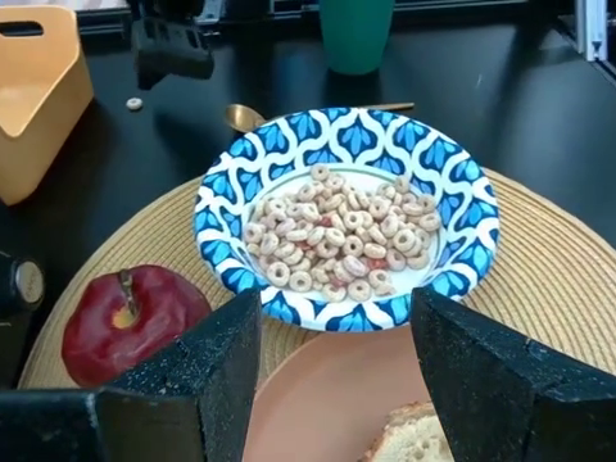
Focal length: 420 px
Horizontal centring requires the small red apple at column 143, row 303 to move toward the right.
Pushing the small red apple at column 143, row 303 to the woven board at column 561, row 290 moves it, in depth from the camera, farther
The small red apple at column 143, row 303 sits, compared with the woven board at column 561, row 290, to the left in the photo.
the blue-and-white dish at column 376, row 145 is the destination; in depth from the camera, the small red apple at column 143, row 303 goes farther
